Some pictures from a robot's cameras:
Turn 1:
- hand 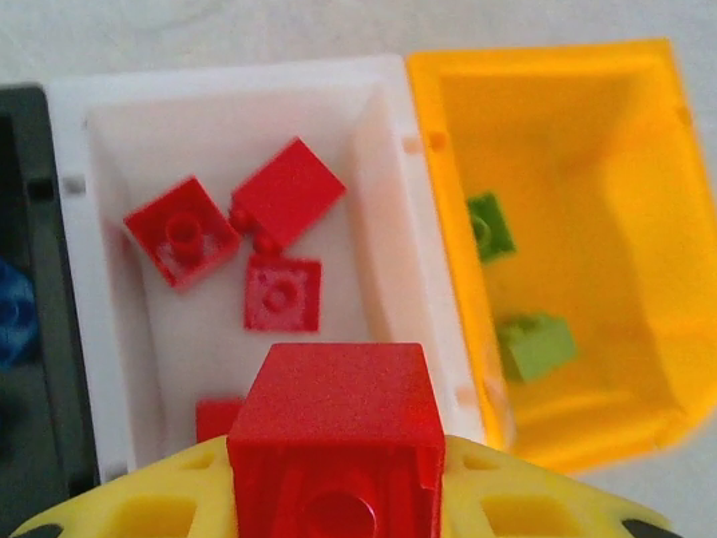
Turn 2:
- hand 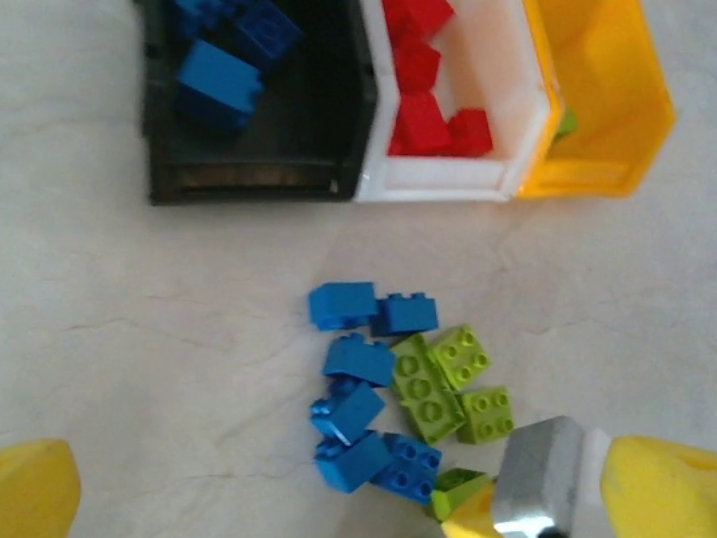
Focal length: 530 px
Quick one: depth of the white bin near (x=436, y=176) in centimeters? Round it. 34cm
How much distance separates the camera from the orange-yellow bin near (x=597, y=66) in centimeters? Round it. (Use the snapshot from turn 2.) 43cm
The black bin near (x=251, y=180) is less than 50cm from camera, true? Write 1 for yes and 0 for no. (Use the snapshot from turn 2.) 1
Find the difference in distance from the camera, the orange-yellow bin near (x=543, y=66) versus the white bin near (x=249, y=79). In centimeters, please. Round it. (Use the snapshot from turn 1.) 3cm
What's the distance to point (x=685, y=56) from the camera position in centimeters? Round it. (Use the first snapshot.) 33cm
